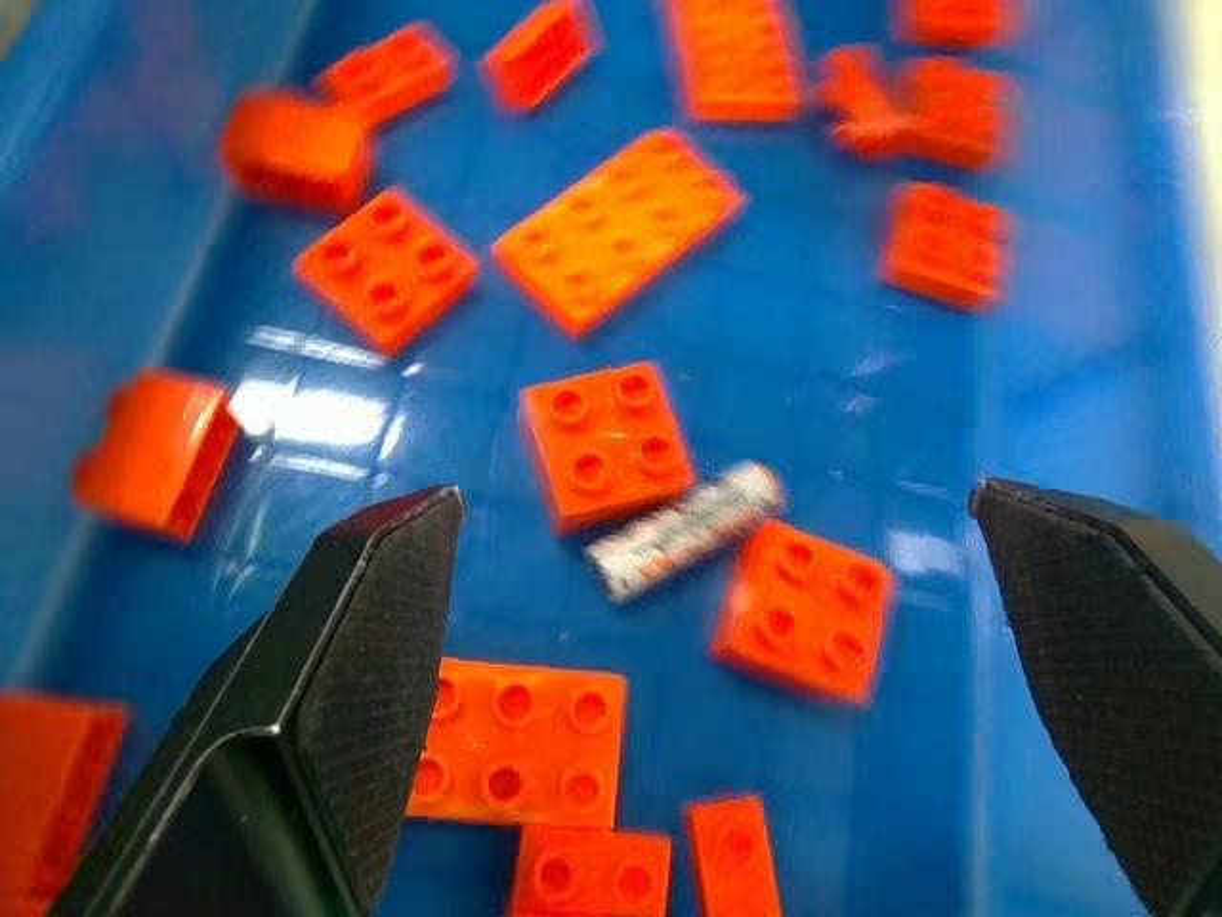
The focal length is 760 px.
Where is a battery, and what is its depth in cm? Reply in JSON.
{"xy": [728, 507], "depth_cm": 16.6}
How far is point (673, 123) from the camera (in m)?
0.219
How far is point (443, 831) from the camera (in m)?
0.139
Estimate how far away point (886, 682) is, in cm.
16.7
